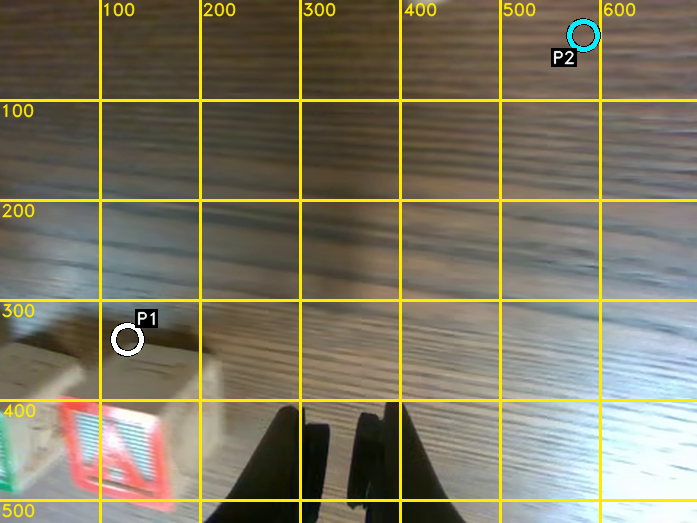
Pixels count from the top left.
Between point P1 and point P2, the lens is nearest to point P2.
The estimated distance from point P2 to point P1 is 5.6 inches.
